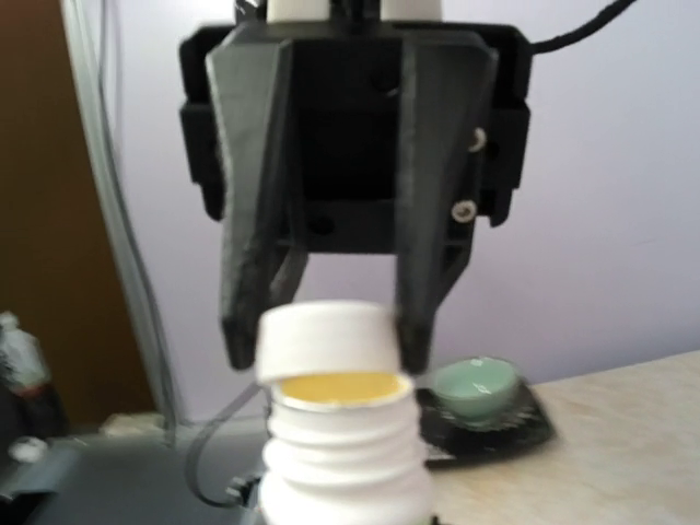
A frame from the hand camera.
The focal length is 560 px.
So how far away from us is the white pill bottle at <345, 459> in this picture? (Unit: cm)
around 7.5 cm
So how far away from us is the cap at <327, 338> in this picture? (Unit: cm)
around 8.6 cm
So how far away from us is the spot at pixel <398, 350> in this picture? (Unit: cm)
around 9.4 cm
So how far away from us is the spot at pixel <194, 384> in this picture? (Unit: cm)
around 86.7 cm
So how far away from us is the spot at pixel <490, 353> in this picture? (Unit: cm)
around 84.8 cm
So how far away from us is the spot at pixel <202, 446> in this picture? (Unit: cm)
around 80.0 cm
